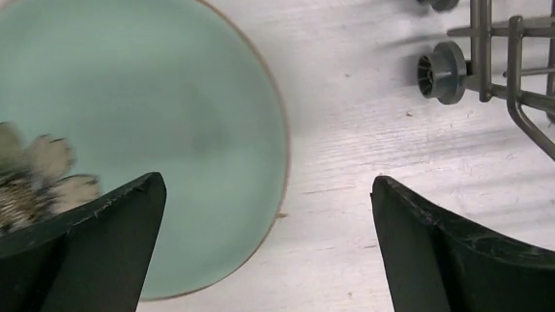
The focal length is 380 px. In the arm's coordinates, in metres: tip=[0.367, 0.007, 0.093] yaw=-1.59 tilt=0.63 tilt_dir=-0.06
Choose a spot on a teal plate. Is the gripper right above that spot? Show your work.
Teal plate: pixel (118, 64)
Going straight down, the gripper lands at: (268, 128)
Gap right in the image ≈ -0.091 m
Gap up in the image ≈ 0.040 m
Image right, in the arm's axes = (cos(yaw), sin(yaw)) = (cos(-1.59), sin(-1.59)) = (-0.019, -1.000)
Image up, in the arm's axes = (-sin(yaw), cos(yaw)) = (1.000, -0.019)
Move = gap right * image right + gap up * image up = -0.091 * (-0.019, -1.000) + 0.040 * (1.000, -0.019) = (0.042, 0.090) m
New position = tip + move = (0.367, 0.007) + (0.042, 0.090) = (0.409, 0.097) m
Distance to move = sqrt(0.042^2 + 0.090^2) = 0.099 m
Lined up (within 0.02 m)? 0.099 >= 0.02, so no
